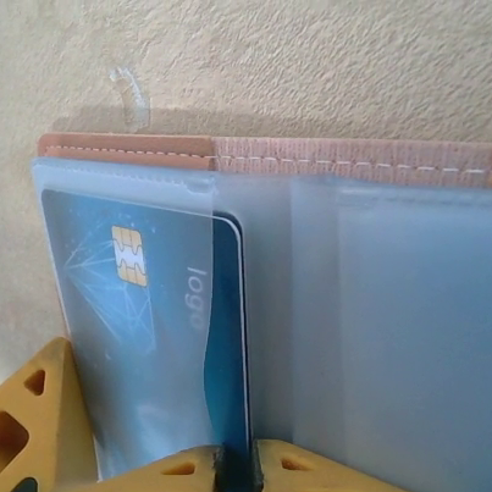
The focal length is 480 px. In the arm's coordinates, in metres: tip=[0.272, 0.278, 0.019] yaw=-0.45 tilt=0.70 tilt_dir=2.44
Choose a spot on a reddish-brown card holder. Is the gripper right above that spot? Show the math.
Reddish-brown card holder: pixel (361, 156)
Spot straight below the gripper: (239, 463)
Offset right in the picture ≈ 0.017 m
Offset up in the picture ≈ 0.058 m
Picture right, in the arm's axes = (cos(yaw), sin(yaw)) = (cos(-0.45), sin(-0.45)) = (0.900, -0.435)
Picture up, in the arm's axes = (-sin(yaw), cos(yaw)) = (0.435, 0.900)
Move = offset right × picture right + offset up × picture up = 0.017 × (0.900, -0.435) + 0.058 × (0.435, 0.900) = (0.041, 0.045) m
Target = tip + move = (0.272, 0.278) + (0.041, 0.045) = (0.313, 0.323) m
Distance to move = √(0.041² + 0.045²) = 0.061 m
Lined up (within 0.02 m)? 0.061 ≥ 0.02, so no
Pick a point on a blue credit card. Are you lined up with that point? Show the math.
Blue credit card: pixel (153, 318)
Spot straight below the gripper: (239, 463)
Offset right in the picture ≈ -0.020 m
Offset up in the picture ≈ 0.027 m
Picture right, in the arm's axes = (cos(yaw), sin(yaw)) = (cos(-0.45), sin(-0.45)) = (0.900, -0.435)
Picture up, in the arm's axes = (-sin(yaw), cos(yaw)) = (0.435, 0.900)
Move = offset right × picture right + offset up × picture up = -0.020 × (0.900, -0.435) + 0.027 × (0.435, 0.900) = (-0.006, 0.033) m
Target = tip + move = (0.272, 0.278) + (-0.006, 0.033) = (0.266, 0.311) m
Distance to move = √((-0.006)² + 0.033²) = 0.034 m
Lined up (within 0.02 m)? 0.034 ≥ 0.02, so no
